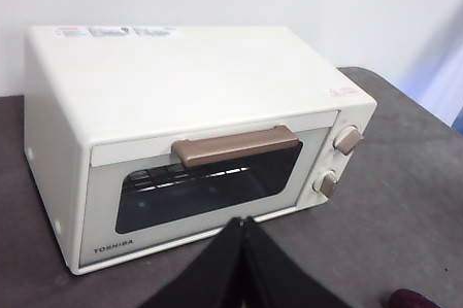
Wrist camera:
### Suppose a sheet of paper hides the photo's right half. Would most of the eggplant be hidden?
Yes

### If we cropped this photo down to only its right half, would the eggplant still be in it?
Yes

